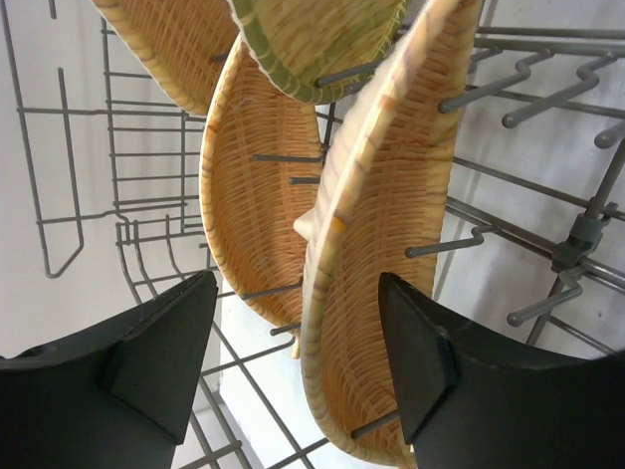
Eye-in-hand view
In this picture, how far from the camera is the spot at pixel x=446, y=108? Reply in plain English.
From the look of it, the spot at pixel x=446, y=108 is 150 mm from the camera.

What is the depth separation between the spot at pixel x=67, y=111 and the spot at pixel x=253, y=427, the farther of the two? Reply in plain English.
Compared with the spot at pixel x=67, y=111, the spot at pixel x=253, y=427 is farther from the lens by 227 mm.

What's the camera's distance to the spot at pixel x=151, y=227? Reply in plain English.
The spot at pixel x=151, y=227 sits 499 mm from the camera.

I want to know how far the spot at pixel x=256, y=209 is from the camera. Reply in plain English.
Along the camera's viewing axis, the spot at pixel x=256, y=209 is 288 mm out.

What is the depth value of the spot at pixel x=86, y=420? Reply in plain English.
Along the camera's viewing axis, the spot at pixel x=86, y=420 is 64 mm out.

Tell me the distance from the viewpoint to the spot at pixel x=268, y=12. Reply in plain English.
The camera sees the spot at pixel x=268, y=12 at a depth of 142 mm.

